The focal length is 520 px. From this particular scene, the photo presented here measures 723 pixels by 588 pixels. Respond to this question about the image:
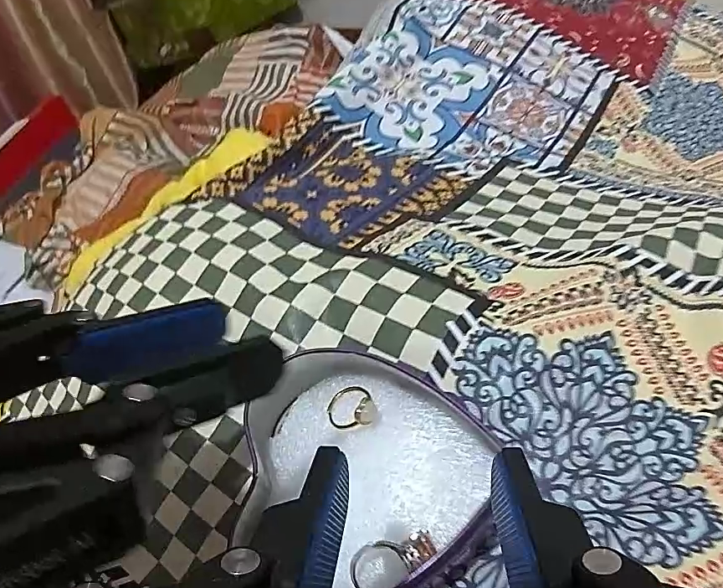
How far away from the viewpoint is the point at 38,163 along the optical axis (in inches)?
37.95

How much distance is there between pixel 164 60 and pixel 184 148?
2.685ft

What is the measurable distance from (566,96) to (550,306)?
10.50 inches

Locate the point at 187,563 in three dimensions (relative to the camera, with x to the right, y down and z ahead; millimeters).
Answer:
(-77, 112, 190)

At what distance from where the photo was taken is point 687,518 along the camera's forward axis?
0.453ft

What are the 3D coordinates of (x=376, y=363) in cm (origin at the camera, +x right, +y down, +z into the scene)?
(0.6, 2.6, 19.3)

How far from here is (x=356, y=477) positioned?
17.4cm

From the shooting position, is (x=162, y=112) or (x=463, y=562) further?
(x=162, y=112)

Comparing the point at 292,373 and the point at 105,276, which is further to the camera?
the point at 105,276

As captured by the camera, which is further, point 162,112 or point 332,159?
point 162,112

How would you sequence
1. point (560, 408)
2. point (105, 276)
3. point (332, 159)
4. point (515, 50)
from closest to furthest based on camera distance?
point (560, 408)
point (105, 276)
point (332, 159)
point (515, 50)

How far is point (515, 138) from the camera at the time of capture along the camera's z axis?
0.374 meters

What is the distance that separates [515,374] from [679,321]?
87 mm

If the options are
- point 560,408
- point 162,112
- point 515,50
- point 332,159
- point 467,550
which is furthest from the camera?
point 162,112

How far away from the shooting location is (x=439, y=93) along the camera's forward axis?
0.402 meters

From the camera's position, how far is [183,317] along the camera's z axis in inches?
5.94

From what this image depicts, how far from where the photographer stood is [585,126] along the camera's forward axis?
381 mm

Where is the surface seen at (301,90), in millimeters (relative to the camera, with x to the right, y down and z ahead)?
(-109, -355, 855)

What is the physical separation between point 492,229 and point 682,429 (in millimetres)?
154

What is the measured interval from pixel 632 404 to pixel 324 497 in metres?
0.142

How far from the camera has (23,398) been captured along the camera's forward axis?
276 millimetres

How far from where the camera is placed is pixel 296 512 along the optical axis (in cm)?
9.2

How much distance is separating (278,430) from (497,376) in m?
0.090
